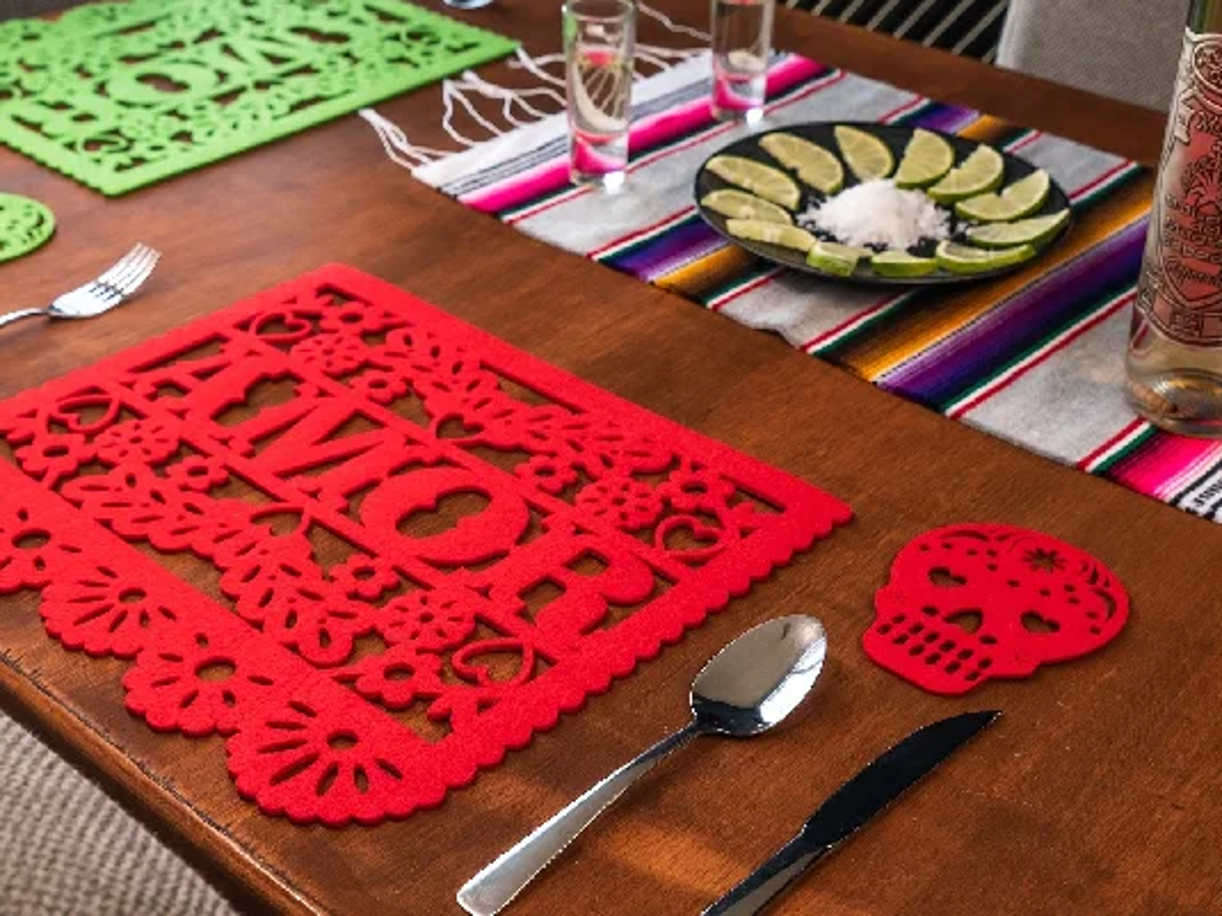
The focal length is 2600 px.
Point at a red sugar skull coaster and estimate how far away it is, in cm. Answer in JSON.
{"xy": [990, 606], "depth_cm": 99.8}
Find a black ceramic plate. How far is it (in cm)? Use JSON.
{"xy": [816, 199], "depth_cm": 126.0}
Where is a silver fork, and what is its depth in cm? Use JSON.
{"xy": [58, 309], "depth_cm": 116.6}
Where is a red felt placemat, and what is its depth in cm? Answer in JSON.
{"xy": [350, 533], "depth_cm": 102.8}
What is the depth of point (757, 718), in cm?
94.6
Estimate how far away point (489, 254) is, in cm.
122.9
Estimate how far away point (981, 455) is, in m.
1.08
